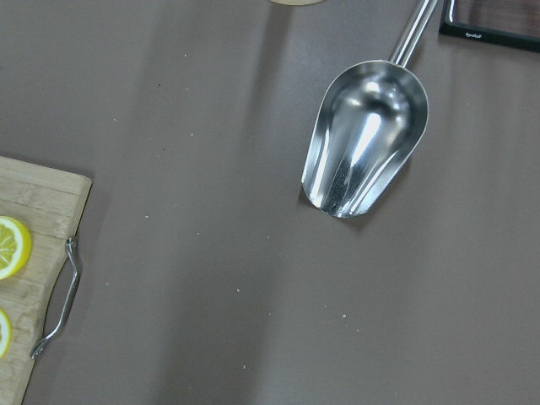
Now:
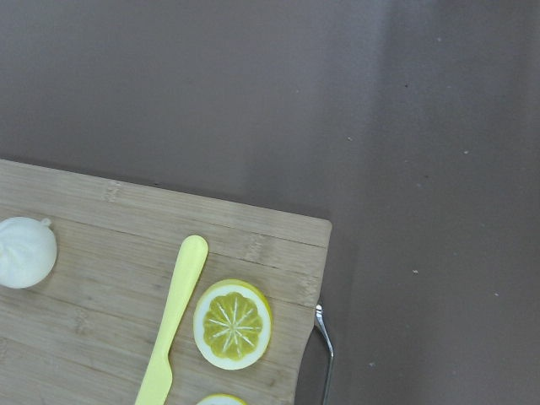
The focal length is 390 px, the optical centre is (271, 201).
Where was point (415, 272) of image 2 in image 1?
[146, 217]
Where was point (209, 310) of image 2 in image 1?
out of view
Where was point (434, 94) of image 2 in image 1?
[177, 93]
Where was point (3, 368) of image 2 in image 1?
out of view
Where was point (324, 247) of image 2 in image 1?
[77, 195]
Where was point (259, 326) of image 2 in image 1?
[14, 248]
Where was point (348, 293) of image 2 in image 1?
[97, 232]
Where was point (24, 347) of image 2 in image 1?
out of view
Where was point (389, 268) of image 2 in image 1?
[129, 214]
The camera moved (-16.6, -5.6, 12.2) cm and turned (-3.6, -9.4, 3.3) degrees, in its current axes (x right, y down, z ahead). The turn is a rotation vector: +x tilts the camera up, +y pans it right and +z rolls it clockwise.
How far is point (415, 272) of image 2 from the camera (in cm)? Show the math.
Same point in image 1: (146, 217)
Lens distortion: small
Without the rotation = (146, 217) rotated by (3.6, 9.4, -3.3) degrees = (214, 197)
Shift in x = 214 - 415 = -201 px
Pixels from centre = 214 - 271 = -57 px
Depth = (focal length * move right - pixels from centre * move ahead) / shift = (390 * (-16.6) - (-57) * 12.2) / (-201) = (-6474 - (-695.4)) / (-201) = -5778.6 / (-201) = 28.7 cm
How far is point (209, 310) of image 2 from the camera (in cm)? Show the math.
Same point in image 1: out of view, so can't triangulate
Estimated depth ≈ 28.6 cm
